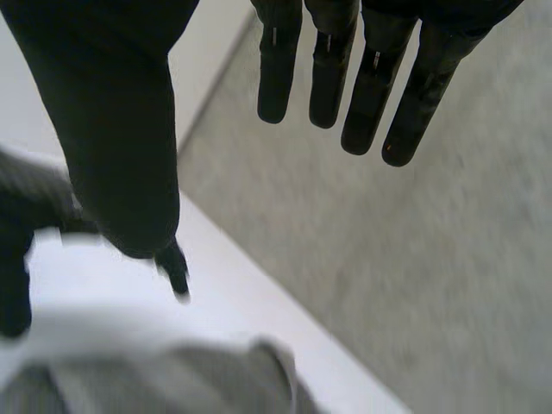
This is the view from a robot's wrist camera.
Query: Give me the depth of pixel column 103, row 386. A rough figure will do.
Result: 31 cm
Query: Give me the depth of pixel column 248, row 282. A rough figure will do.
Result: 72 cm
Query: Give me the depth of pixel column 466, row 94. A rough figure will do.
Result: 62 cm
Query: Give me the depth of pixel column 294, row 232. A rough figure will do.
Result: 78 cm
Query: Give me the depth of pixel column 213, row 87. A rough figure will do.
Result: 95 cm
Query: Give me the depth of pixel column 539, row 239. A rough figure will do.
Result: 54 cm
Query: Tell me the distance between pixel column 103, row 386 and pixel column 213, row 87. A rough figure will do.
Result: 81 cm
